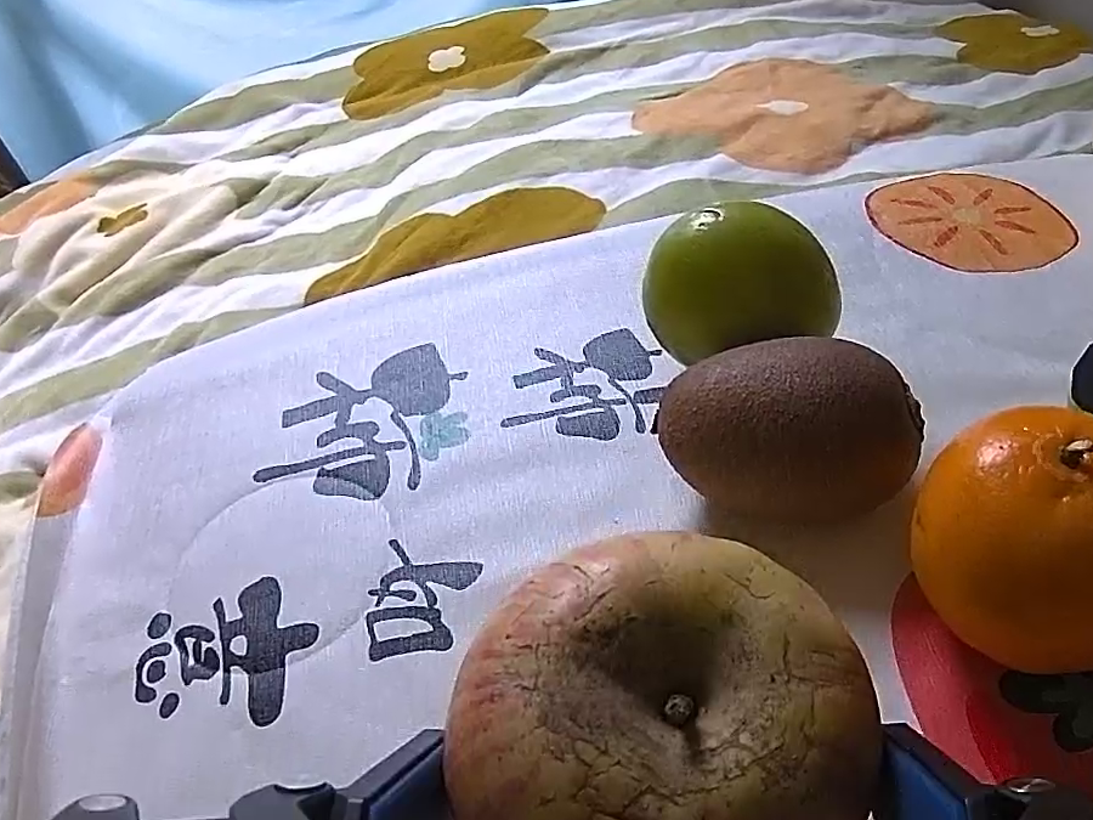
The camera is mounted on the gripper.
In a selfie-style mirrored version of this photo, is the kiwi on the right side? no
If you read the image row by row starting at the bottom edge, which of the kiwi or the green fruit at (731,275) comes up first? the kiwi
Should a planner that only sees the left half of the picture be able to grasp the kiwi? no
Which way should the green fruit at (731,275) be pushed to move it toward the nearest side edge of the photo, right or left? right
